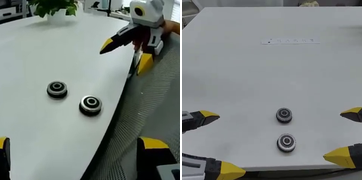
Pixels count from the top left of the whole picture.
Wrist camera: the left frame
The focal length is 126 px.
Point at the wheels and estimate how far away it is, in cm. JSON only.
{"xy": [57, 89], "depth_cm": 25.9}
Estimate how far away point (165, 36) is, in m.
0.254
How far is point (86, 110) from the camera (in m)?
0.229
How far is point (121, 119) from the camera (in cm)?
24.6
